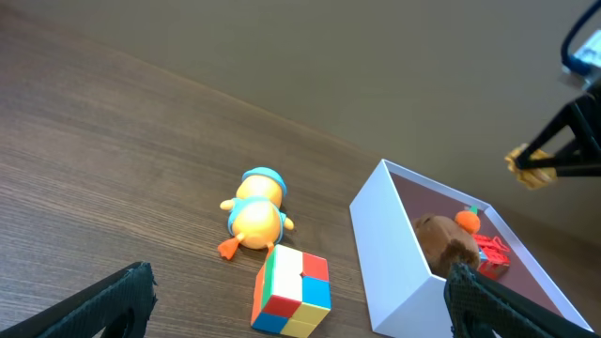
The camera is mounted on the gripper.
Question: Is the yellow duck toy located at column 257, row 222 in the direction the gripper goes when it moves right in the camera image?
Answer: no

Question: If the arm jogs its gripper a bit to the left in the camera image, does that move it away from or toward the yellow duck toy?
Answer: toward

